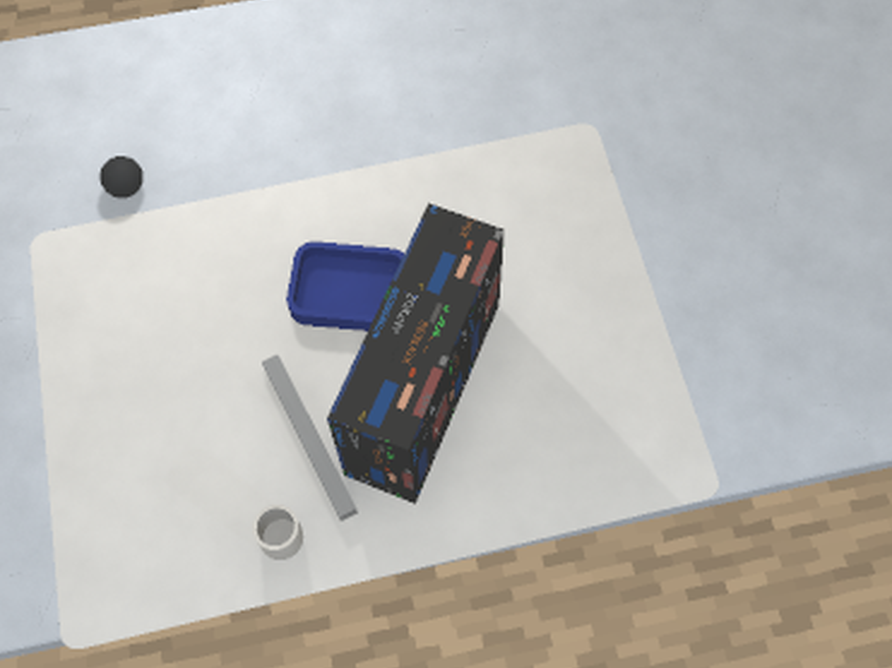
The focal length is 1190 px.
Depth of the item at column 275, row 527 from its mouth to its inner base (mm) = 36 mm
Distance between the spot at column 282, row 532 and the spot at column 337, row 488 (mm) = 62 mm
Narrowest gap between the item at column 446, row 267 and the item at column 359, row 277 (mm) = 10 mm
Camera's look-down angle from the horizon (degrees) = 67°
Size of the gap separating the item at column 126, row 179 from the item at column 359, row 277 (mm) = 181 mm
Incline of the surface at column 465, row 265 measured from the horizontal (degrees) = 0°
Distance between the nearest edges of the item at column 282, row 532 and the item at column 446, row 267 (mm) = 58 mm
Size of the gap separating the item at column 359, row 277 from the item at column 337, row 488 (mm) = 41 mm
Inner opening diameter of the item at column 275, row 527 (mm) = 32 mm
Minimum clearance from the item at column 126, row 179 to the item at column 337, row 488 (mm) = 232 mm
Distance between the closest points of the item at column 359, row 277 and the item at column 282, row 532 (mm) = 186 mm
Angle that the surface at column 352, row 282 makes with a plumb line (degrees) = 90°
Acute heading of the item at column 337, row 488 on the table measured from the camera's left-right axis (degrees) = 62°
